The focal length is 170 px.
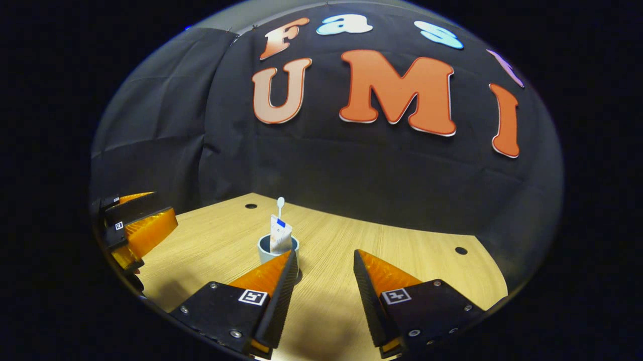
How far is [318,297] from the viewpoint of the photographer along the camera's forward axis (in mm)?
186

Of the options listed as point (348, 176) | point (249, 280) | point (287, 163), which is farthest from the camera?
point (287, 163)

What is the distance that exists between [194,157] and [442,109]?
82.5cm

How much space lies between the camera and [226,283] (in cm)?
17.8

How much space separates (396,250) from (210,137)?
75.3 cm

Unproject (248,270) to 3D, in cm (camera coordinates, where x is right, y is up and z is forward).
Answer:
(-13.0, -17.0, 22.3)

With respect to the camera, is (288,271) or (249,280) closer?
(249,280)

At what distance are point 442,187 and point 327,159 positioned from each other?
310 mm

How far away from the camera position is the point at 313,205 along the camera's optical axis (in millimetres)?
483

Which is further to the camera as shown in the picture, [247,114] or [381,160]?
[247,114]

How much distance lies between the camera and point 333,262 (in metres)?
0.273

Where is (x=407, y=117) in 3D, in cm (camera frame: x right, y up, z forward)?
(18.9, 17.2, 29.3)

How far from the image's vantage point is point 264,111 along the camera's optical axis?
0.429 m

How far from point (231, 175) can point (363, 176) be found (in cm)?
50.2

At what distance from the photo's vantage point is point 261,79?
1.255ft

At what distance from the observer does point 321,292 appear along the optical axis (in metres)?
0.197

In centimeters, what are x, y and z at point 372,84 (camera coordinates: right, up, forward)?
(11.5, 26.2, 28.8)

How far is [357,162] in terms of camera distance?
1.262 ft

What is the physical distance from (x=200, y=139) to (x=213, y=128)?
3.07 inches

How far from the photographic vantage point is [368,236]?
36.7 cm

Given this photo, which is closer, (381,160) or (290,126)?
(381,160)

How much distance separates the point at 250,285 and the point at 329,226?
34.2cm

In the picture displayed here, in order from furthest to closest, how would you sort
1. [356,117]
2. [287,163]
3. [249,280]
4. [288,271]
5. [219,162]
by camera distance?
[219,162], [287,163], [356,117], [288,271], [249,280]
